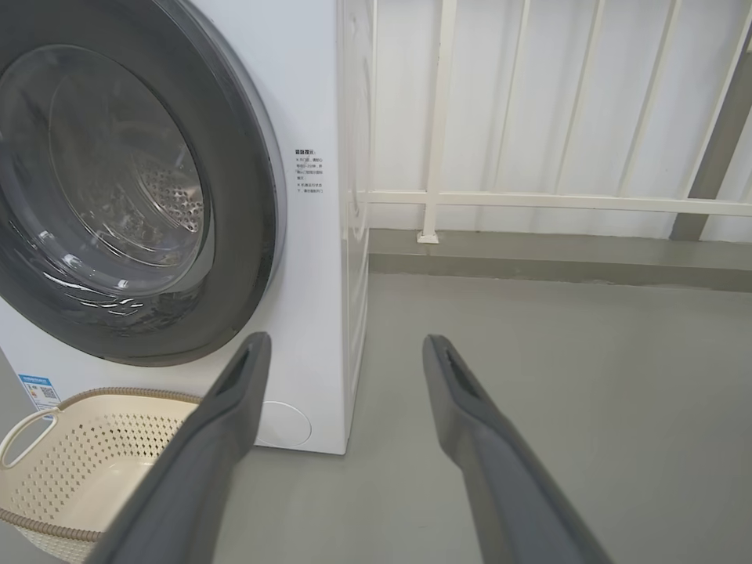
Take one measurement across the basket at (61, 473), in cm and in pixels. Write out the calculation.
Real span ≈ 21.9 cm
Endpoints: (20, 531), (125, 387)
Apparent span = √((125 - 20)² + (531 - 387)²) = 178 px
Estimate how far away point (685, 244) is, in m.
1.170
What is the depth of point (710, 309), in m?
0.951
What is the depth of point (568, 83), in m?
1.014
